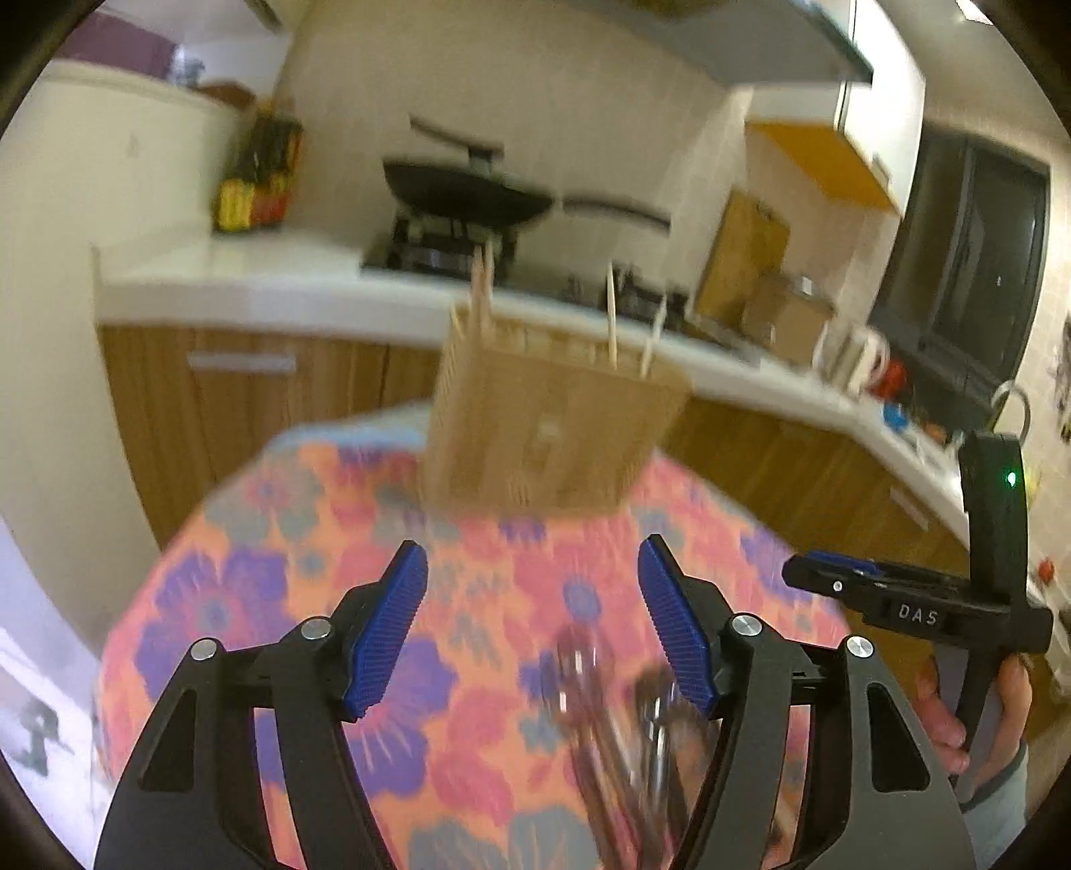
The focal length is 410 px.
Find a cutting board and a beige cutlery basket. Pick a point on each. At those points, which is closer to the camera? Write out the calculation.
Cutting board: pixel (753, 237), depth: about 107.8 cm
Beige cutlery basket: pixel (537, 424), depth: about 28.3 cm
Depths: 28.3 < 107.8
Closer: beige cutlery basket
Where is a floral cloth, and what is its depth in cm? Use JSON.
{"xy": [459, 759], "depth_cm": 16.2}
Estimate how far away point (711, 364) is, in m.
0.573
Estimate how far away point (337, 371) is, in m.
0.425
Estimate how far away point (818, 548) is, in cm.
90.0
